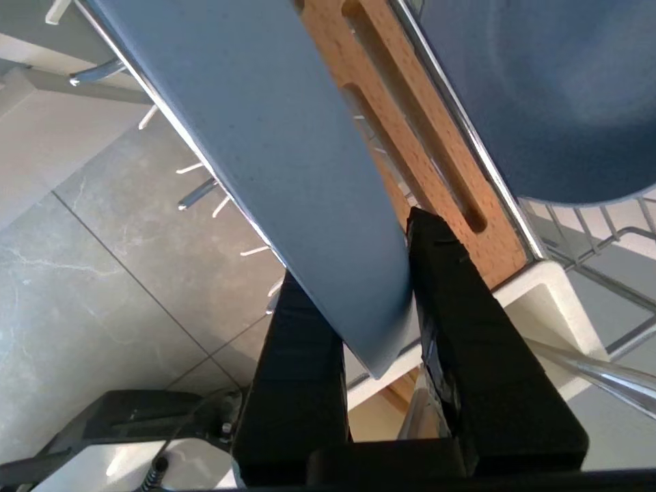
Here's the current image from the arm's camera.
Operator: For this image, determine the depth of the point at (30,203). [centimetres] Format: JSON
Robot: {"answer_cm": 63.4}
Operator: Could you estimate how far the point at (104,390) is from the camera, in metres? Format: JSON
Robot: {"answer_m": 0.845}
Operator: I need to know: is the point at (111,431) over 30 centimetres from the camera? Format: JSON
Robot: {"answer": true}
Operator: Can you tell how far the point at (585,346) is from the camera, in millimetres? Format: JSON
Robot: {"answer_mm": 193}
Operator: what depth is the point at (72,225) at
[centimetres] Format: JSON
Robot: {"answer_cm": 75.2}
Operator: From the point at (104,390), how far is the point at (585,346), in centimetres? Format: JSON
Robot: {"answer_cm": 87.7}
